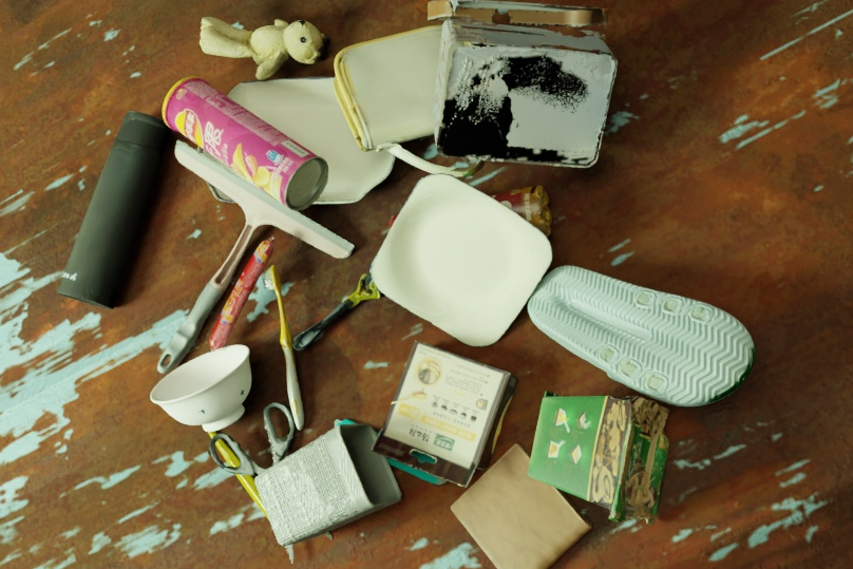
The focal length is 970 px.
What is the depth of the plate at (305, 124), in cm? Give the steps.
Edges: (265, 80), (361, 199)
Real span across the view ~ 18.5 cm
Span in the image = sqrt((361 - 265)**2 + (199 - 80)**2) = 153 px
Depth = focal length * real span / span in the image = 970 * 18.5 / 153 = 117.3 cm
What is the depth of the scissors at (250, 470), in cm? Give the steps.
Edges: (293, 416), (290, 561)
Real span across the view ~ 16.0 cm
Span in the image = sqrt((293 - 290)**2 + (561 - 416)**2) = 145 px
Depth = focal length * real span / span in the image = 970 * 16.0 / 145 = 107.0 cm
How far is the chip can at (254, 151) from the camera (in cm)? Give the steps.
Edges: (167, 92), (320, 193)
Real span across the view ~ 21.3 cm
Span in the image = sqrt((320 - 167)**2 + (193 - 92)**2) = 183 px
Depth = focal length * real span / span in the image = 970 * 21.3 / 183 = 112.9 cm
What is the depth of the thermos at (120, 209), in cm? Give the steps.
Edges: (154, 116), (85, 302)
Real span across the view ~ 24.9 cm
Span in the image = sqrt((154 - 85)**2 + (302 - 116)**2) = 198 px
Depth = focal length * real span / span in the image = 970 * 24.9 / 198 = 122.0 cm
